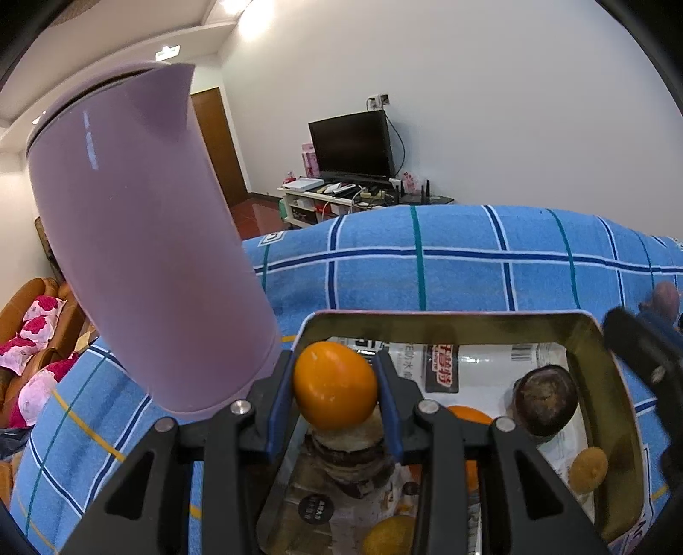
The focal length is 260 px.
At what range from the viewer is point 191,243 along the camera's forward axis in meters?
0.124

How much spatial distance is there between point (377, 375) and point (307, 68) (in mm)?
2418

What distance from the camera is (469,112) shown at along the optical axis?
954 millimetres

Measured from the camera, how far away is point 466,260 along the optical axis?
0.198m

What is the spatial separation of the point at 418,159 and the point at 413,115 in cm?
28.1

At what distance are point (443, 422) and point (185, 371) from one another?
0.144 metres

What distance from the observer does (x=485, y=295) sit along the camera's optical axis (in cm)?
18.7

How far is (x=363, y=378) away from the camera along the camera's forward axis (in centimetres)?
9.8

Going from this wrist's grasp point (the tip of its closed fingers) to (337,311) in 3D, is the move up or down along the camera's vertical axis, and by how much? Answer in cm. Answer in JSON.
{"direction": "up", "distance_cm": 2.3}

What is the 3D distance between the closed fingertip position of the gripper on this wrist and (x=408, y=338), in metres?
0.063

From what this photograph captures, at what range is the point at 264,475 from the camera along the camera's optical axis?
10.8 centimetres

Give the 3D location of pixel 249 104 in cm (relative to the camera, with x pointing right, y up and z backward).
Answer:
(-108.1, 240.3, -258.3)

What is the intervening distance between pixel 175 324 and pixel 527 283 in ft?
0.859

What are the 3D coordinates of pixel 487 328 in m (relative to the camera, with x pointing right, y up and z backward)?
(0.098, -0.023, -0.146)

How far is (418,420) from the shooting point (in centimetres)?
7.3

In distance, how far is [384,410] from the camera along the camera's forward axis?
0.089m

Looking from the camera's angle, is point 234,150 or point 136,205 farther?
point 234,150

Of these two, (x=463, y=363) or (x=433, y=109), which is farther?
(x=433, y=109)

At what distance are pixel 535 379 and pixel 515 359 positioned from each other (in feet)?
0.123

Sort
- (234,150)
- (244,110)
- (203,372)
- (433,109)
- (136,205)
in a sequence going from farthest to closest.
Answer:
(234,150) > (244,110) > (433,109) > (203,372) > (136,205)

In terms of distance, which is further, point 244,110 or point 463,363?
point 244,110

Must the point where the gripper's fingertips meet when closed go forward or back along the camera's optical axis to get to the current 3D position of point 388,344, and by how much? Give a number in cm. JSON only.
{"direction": "forward", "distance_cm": 4.5}

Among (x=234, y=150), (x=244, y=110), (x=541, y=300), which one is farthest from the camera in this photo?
(x=234, y=150)

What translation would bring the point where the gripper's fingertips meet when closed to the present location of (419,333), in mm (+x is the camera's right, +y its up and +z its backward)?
(56, 8, -32)

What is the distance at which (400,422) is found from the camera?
0.239ft

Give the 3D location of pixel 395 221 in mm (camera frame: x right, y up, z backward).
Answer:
(57, 65, -231)

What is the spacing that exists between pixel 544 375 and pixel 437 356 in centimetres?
7.5
